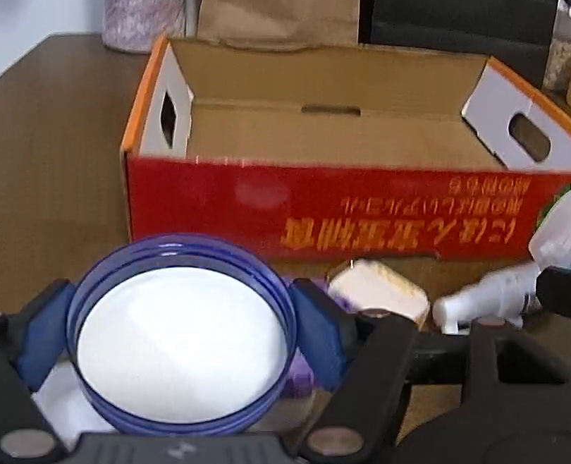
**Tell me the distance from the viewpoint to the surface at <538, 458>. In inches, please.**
2.3 in

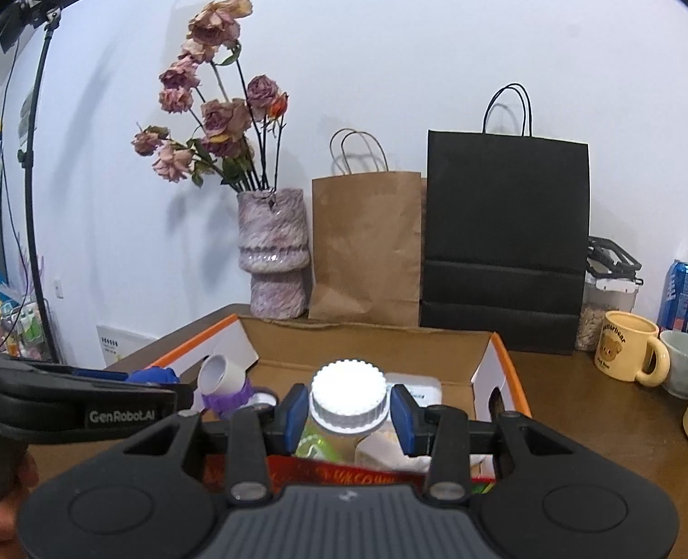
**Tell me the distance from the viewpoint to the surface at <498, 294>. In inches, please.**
18.9 in

